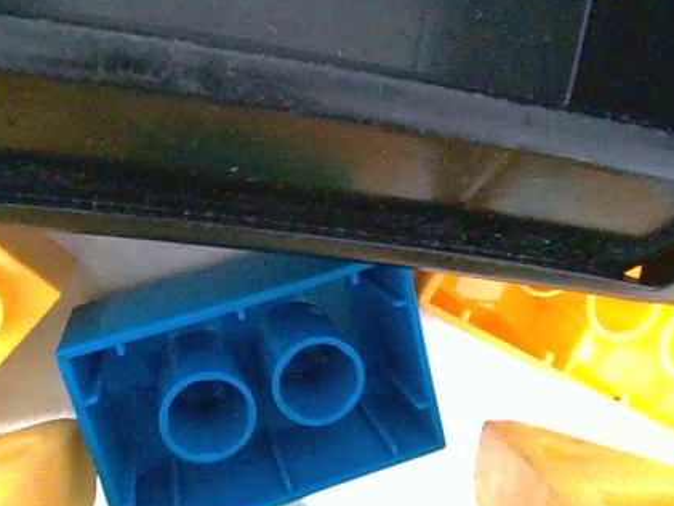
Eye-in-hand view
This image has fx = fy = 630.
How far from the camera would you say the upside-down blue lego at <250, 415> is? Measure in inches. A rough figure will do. Around 3 inches.
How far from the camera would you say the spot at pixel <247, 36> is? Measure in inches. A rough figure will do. Around 4 inches.
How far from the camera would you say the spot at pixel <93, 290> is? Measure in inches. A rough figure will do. Around 4 inches.
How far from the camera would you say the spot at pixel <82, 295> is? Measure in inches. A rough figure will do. Around 4 inches.
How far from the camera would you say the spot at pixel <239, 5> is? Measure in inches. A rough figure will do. Around 4 inches.
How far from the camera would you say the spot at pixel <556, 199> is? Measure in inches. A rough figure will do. Around 3 inches.
